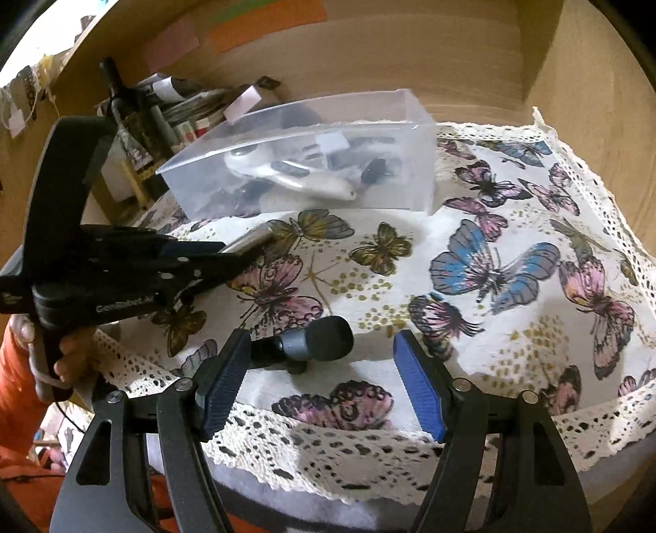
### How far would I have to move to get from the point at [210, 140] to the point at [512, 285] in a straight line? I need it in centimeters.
approximately 35 cm

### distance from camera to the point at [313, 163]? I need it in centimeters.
approximately 18 cm

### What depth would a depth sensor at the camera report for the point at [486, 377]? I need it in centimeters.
approximately 9 cm

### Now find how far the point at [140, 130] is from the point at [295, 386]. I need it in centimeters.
approximately 41 cm

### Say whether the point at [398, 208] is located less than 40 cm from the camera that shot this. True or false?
true

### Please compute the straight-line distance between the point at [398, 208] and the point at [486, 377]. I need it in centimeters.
approximately 15 cm

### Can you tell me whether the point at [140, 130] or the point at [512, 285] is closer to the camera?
the point at [512, 285]

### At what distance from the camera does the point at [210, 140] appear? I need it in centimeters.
approximately 28 cm

